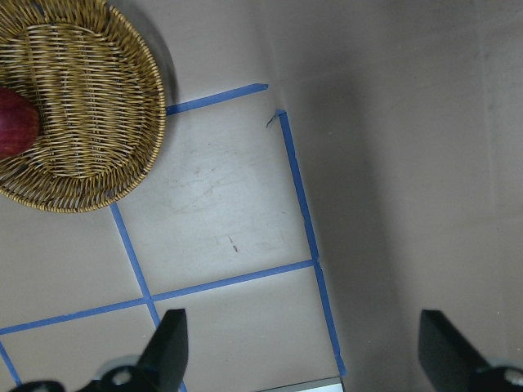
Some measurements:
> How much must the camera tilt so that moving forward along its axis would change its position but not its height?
75°
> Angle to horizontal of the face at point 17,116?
65°
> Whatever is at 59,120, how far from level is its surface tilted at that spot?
2°
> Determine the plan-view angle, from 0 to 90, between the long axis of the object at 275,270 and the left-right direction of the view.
14°
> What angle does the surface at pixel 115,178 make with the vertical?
50°
